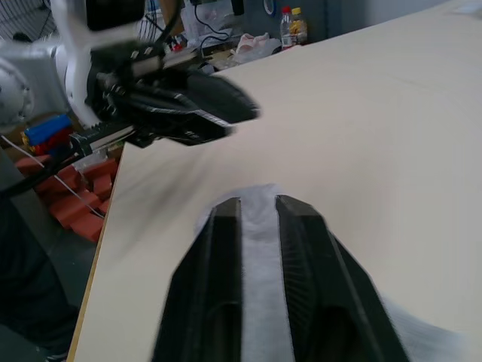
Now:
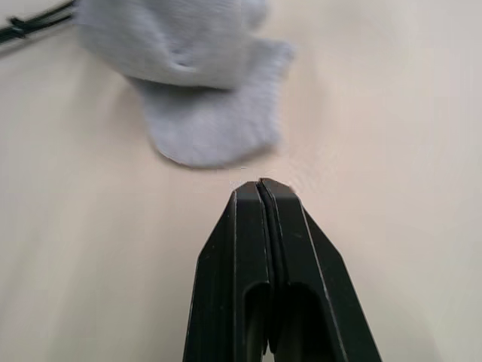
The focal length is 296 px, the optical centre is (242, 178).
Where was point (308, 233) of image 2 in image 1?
on the gripper
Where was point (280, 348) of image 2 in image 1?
on the gripper
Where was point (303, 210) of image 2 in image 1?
on the gripper
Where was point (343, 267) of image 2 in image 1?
on the gripper
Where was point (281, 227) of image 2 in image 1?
on the gripper
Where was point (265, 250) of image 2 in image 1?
on the gripper
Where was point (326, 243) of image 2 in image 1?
on the gripper
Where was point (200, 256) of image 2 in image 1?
on the gripper
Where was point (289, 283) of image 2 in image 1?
on the gripper
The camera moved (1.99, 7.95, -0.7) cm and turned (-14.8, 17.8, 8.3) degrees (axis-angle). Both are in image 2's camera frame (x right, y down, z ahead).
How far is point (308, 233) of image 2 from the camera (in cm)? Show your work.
Same point in image 1: it moves with the camera, so can't triangulate
Depth by eye ~ 6.5 cm
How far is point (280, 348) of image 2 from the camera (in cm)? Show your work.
Same point in image 1: it moves with the camera, so can't triangulate
Depth by eye ~ 6.3 cm
